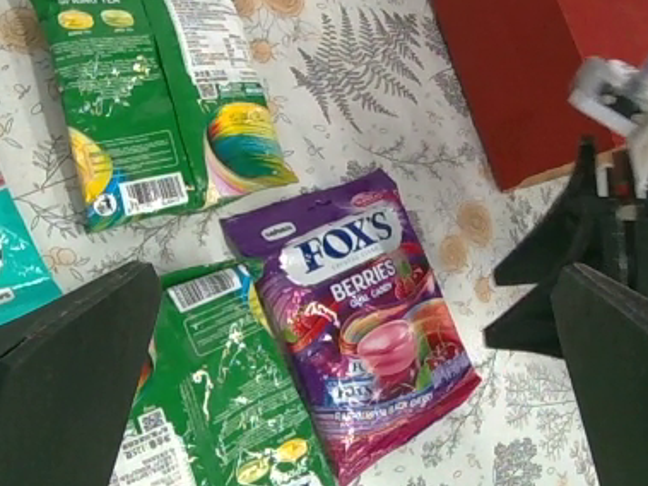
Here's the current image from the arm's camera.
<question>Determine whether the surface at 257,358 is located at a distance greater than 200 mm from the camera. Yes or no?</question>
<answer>yes</answer>
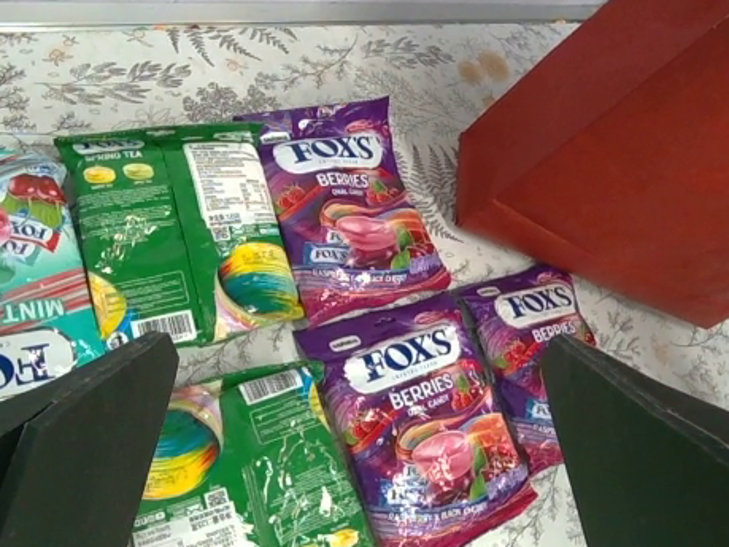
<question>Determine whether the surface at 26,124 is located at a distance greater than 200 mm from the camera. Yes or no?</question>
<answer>yes</answer>
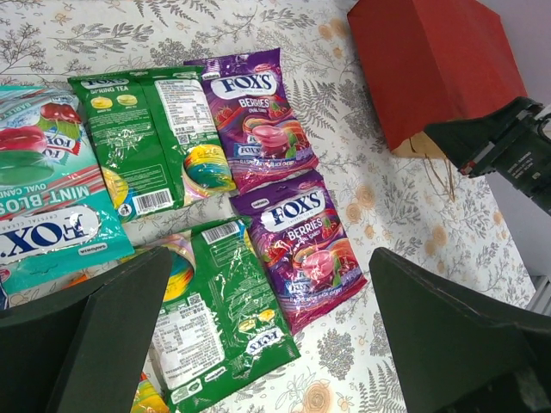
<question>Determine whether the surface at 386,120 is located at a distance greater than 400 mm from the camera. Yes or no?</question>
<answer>yes</answer>
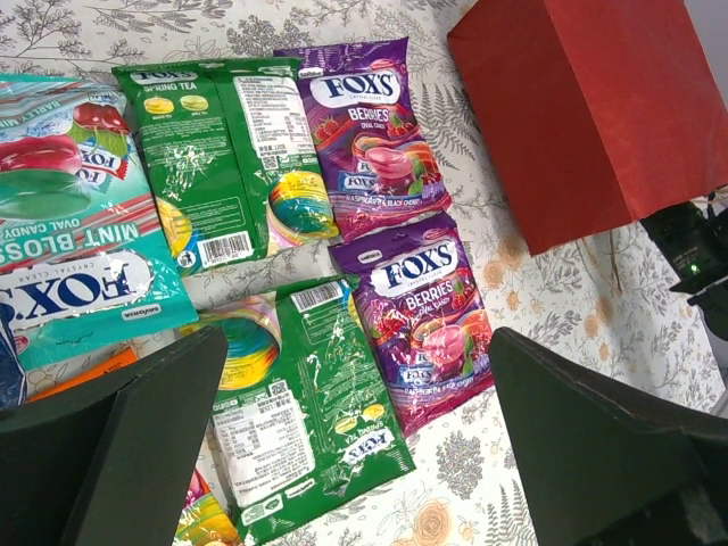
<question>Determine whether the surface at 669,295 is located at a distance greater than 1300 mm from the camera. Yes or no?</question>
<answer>no</answer>
